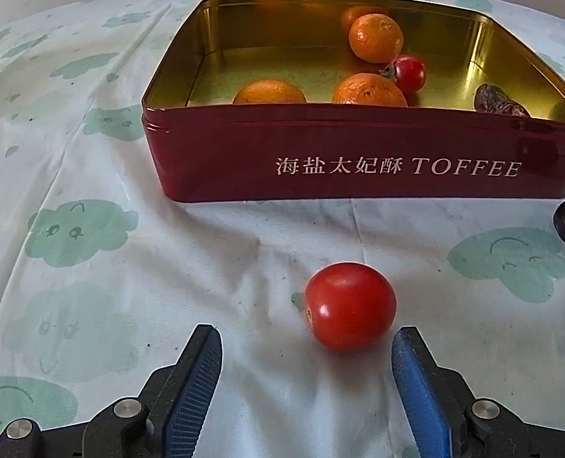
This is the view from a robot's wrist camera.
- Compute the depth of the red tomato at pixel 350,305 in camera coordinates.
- Roughly 0.120 m from the viewpoint.
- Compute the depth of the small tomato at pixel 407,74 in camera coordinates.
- Roughly 0.233 m from the viewpoint.
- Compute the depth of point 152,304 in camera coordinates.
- Roughly 0.147 m from the viewpoint.
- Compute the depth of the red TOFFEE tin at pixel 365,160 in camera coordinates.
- Roughly 0.166 m from the viewpoint.
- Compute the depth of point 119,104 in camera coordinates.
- Roughly 0.249 m from the viewpoint.
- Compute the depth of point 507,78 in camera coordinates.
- Roughly 0.248 m from the viewpoint.
